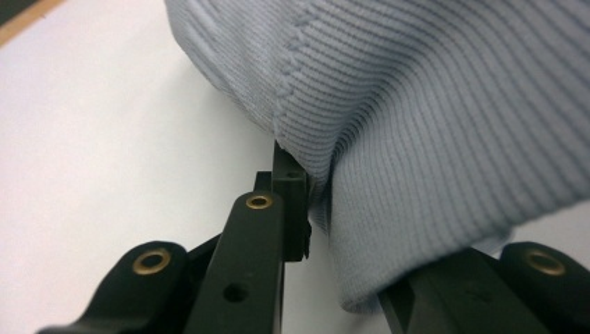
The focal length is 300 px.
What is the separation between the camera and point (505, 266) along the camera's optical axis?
0.062 meters

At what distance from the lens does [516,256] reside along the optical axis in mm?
62

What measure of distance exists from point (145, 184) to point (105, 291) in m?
0.100

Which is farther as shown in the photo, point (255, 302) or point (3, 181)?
point (3, 181)

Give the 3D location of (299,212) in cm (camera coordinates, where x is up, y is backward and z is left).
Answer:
(-1.3, -8.4, -0.1)

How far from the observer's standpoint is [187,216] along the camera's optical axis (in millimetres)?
131

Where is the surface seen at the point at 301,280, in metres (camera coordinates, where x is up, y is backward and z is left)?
(-0.041, -0.109, -0.002)

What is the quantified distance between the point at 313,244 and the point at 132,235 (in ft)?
0.269

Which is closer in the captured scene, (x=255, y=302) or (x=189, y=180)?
(x=255, y=302)

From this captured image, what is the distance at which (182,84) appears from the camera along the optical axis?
0.177 meters

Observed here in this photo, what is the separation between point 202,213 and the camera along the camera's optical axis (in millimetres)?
130

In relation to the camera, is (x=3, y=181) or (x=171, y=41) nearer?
(x=3, y=181)

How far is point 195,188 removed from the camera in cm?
13.7

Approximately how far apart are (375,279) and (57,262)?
0.450ft

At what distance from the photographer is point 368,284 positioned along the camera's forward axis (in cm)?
7.4

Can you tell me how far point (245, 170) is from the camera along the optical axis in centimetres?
13.7

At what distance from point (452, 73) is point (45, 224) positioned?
17.8 centimetres
